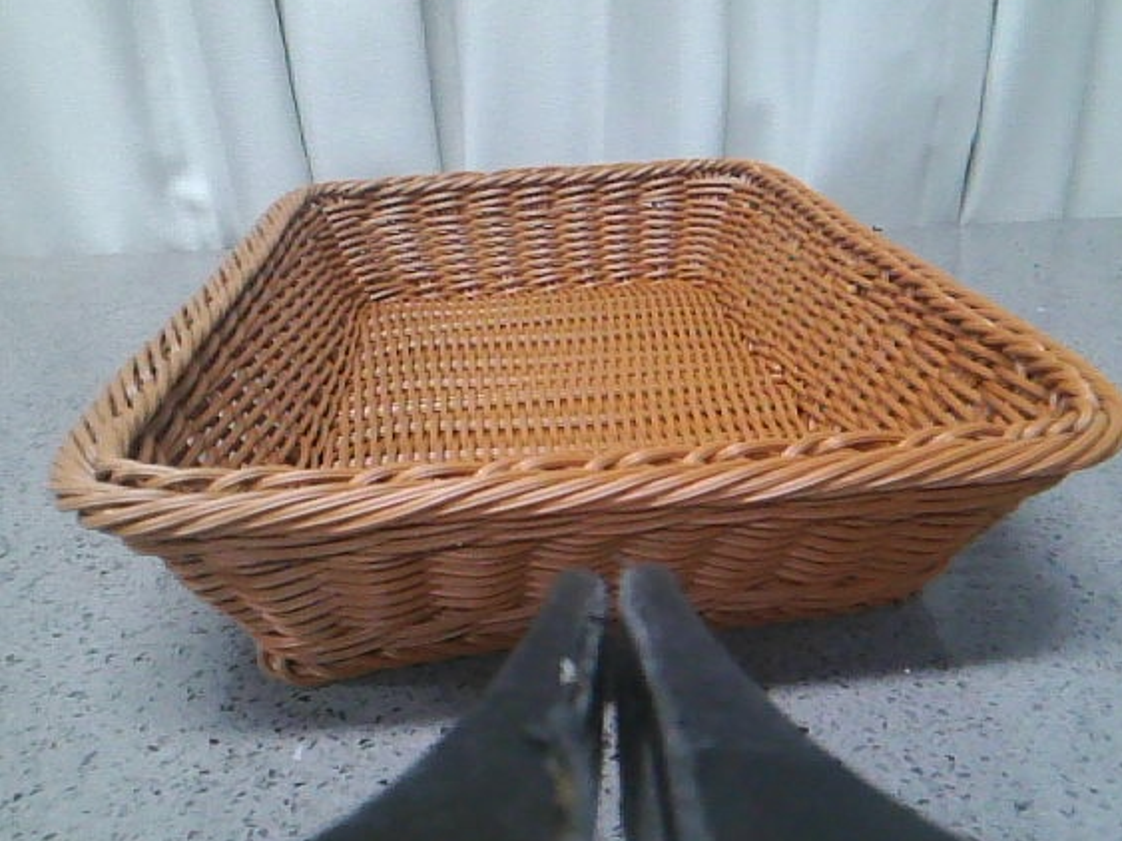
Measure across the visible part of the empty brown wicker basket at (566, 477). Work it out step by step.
Real span ≈ 24.3 cm
Opposite edges: (52, 471), (1043, 334)
Span in pixels = √((1043 - 52)² + (471 - 334)²) = 1000 px
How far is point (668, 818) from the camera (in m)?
0.065
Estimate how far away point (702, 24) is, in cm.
61.7
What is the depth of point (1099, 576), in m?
0.283
